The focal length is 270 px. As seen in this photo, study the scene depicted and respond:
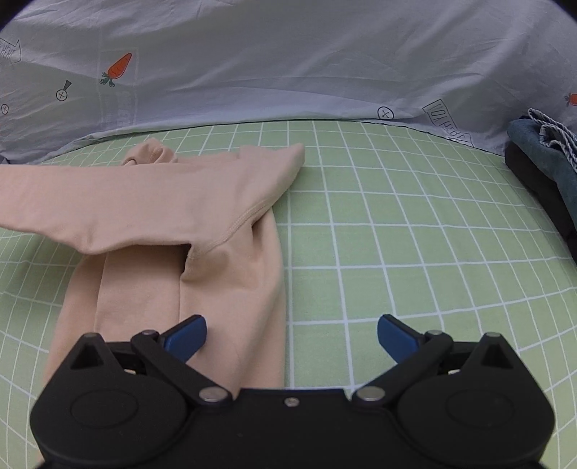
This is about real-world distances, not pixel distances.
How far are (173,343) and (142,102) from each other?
1.459 ft

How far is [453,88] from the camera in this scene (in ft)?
1.038

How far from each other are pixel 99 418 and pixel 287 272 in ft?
0.569

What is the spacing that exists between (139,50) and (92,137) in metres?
0.184

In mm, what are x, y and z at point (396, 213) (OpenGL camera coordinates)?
(100, 36, -251)

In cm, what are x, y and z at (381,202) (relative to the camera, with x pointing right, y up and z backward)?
(8.7, 4.7, -26.0)

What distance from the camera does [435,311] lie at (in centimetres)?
18.5

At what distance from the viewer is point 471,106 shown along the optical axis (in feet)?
1.089

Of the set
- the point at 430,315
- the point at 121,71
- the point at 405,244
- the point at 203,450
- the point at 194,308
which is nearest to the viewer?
the point at 203,450

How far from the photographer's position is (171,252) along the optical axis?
6.62 inches

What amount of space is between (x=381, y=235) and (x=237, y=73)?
0.330 m

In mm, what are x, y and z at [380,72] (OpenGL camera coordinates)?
(133, 275, -337)

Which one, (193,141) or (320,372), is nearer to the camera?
(320,372)

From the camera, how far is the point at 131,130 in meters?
0.357

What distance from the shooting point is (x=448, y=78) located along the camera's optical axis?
310mm

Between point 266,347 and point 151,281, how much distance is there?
86 mm

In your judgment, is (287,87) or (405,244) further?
(287,87)

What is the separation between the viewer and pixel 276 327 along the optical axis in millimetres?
167

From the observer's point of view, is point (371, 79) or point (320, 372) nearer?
point (320, 372)

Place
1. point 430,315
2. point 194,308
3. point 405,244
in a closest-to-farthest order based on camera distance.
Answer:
1. point 194,308
2. point 430,315
3. point 405,244

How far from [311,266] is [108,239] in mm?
149

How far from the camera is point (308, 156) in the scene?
1.023ft

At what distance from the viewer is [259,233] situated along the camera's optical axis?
20.7cm
